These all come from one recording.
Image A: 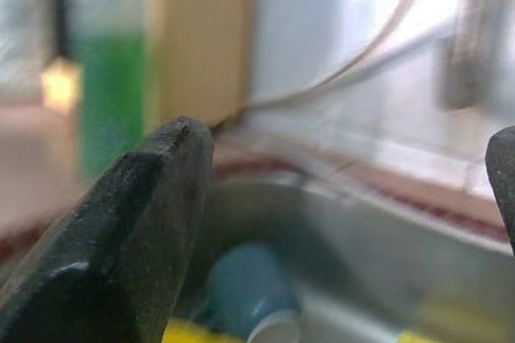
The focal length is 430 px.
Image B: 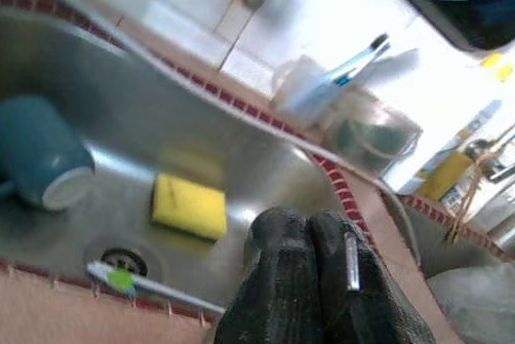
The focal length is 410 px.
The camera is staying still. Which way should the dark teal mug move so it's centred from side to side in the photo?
Right.

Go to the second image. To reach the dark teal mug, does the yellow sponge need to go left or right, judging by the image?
Left.

